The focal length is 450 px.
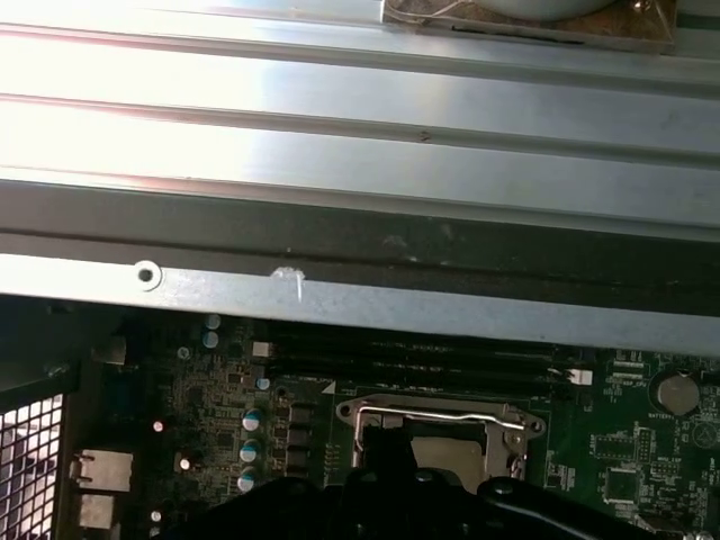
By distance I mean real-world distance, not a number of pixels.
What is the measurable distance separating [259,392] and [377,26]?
0.681 ft

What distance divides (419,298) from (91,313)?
0.128m

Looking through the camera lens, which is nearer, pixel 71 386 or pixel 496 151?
pixel 71 386

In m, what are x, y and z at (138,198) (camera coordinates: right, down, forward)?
(-0.035, -0.012, 0.071)

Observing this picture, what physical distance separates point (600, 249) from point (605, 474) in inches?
7.82

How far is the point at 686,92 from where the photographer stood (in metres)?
0.248

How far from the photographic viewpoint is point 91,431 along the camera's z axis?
0.655ft

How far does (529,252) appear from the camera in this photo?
0.231 ft

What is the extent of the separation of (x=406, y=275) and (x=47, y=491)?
191mm

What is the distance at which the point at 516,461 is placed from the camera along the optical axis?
21.2cm

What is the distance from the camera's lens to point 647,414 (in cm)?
21.9

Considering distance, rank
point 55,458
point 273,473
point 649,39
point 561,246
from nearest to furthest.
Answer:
point 561,246 → point 55,458 → point 273,473 → point 649,39

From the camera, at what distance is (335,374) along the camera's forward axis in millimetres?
218

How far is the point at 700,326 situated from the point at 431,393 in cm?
15.7

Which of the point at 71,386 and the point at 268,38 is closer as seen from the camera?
the point at 71,386

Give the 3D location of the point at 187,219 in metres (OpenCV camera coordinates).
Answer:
(-0.027, -0.009, 0.071)

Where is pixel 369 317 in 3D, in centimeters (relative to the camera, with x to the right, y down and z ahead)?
(0.2, 0.7, 7.1)

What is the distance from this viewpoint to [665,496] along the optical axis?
218 mm

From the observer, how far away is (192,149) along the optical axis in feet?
0.806

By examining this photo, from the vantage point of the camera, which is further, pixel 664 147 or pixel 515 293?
pixel 664 147

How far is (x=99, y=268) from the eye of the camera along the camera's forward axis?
7.2 cm

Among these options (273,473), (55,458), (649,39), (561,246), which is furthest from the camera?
(649,39)
